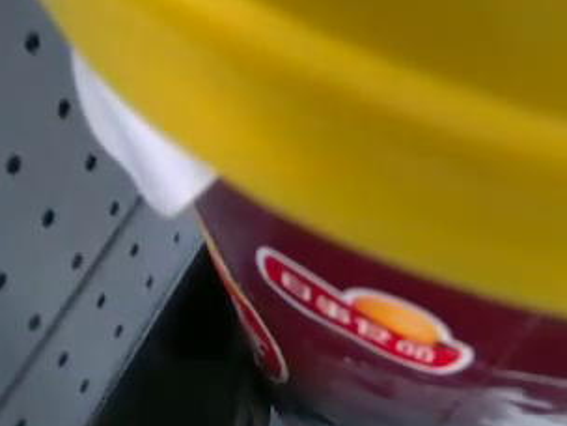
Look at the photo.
Judge whether the point at (81, 342) lies more than 10 centimetres away from the camera. Write 1 for yes and 0 for no. Answer: 1
What's the depth to the point at (62, 184)? Say it as you would aloud. Answer: Twenty centimetres.
what is distance of the point at (82, 238) to the camera
Say it as you would aloud. Answer: Twenty-two centimetres.
Please tell me whether the point at (15, 296) or the point at (99, 357) is farther from the camera. Answer: The point at (99, 357).
Camera distance of the point at (19, 66)? Say it as you would aloud. Answer: Seventeen centimetres.
How far off is the point at (4, 387) from whoever took this picture? Say it as you would aloud. Answer: Twenty centimetres.
